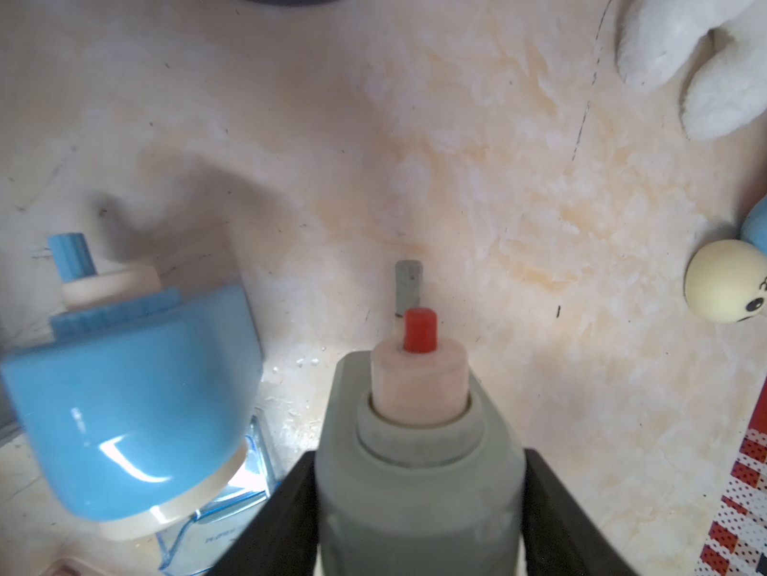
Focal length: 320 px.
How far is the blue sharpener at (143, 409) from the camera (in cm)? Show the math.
True size ≈ 7.1 cm
Opposite edges: (114, 303), (174, 521)
Size in pixels = √((174 - 114)² + (521 - 303)²) = 226 px
Distance = focal length · true size / size in pixels = 320 · 7.1 / 226 = 10.1 cm
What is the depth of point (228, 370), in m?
0.122
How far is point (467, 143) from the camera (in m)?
0.214
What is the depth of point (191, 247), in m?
0.169
